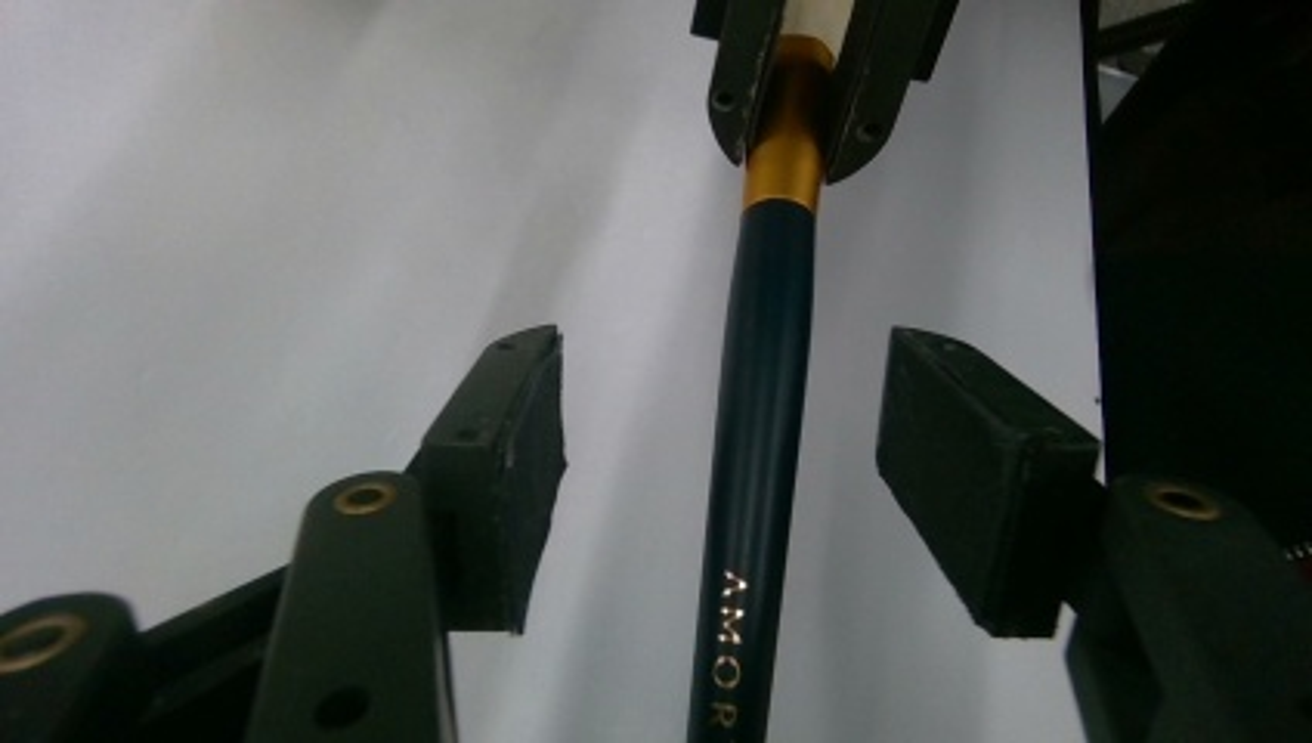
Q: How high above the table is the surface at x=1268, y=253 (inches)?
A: 1.0 inches
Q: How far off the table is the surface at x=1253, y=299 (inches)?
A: 0.8 inches
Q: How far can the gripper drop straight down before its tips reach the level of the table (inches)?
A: 2.9 inches
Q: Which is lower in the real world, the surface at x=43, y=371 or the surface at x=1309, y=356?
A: the surface at x=43, y=371
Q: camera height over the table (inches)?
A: 6.9 inches
